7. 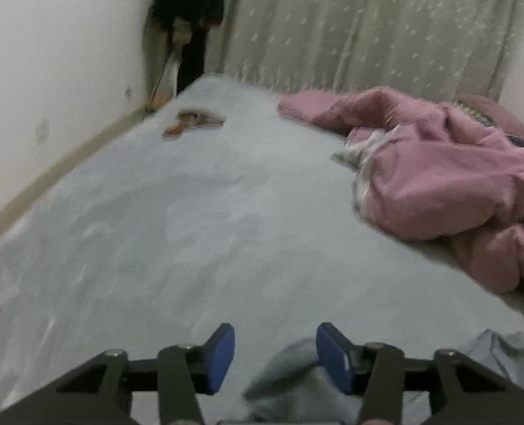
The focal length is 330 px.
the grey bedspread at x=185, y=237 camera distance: 40cm
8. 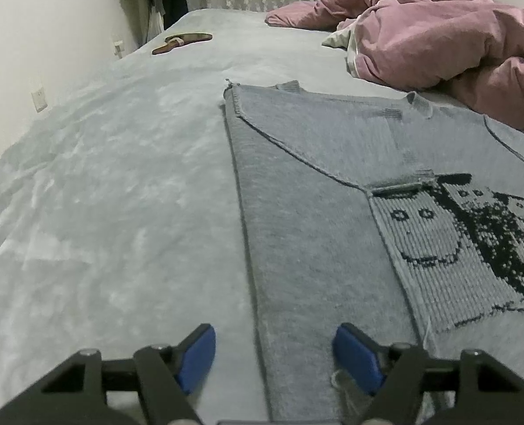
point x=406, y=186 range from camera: 24cm
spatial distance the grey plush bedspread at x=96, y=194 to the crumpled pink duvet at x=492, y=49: 55cm
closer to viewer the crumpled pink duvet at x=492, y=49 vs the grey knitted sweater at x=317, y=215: the grey knitted sweater
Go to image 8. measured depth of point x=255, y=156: 27cm
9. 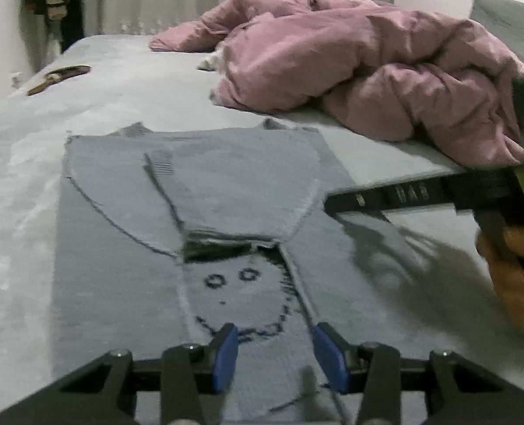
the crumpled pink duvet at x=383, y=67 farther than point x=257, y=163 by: 9cm
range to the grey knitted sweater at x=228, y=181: 28cm
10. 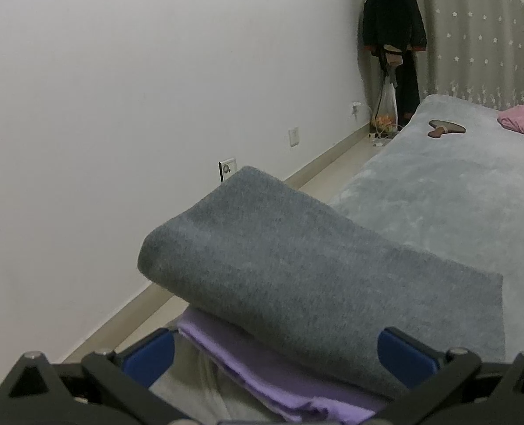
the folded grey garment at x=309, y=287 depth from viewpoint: 23cm
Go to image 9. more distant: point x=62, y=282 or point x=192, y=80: point x=192, y=80
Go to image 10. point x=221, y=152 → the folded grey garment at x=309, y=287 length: 104cm
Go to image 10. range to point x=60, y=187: 73cm
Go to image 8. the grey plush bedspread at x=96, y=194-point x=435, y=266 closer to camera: point x=435, y=266
